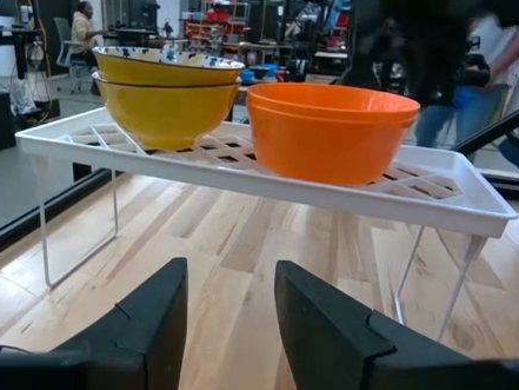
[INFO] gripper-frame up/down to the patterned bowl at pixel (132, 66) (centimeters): 6.1 up
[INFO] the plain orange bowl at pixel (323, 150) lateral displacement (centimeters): 6.5 to the right
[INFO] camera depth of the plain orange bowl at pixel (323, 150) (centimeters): 24.2
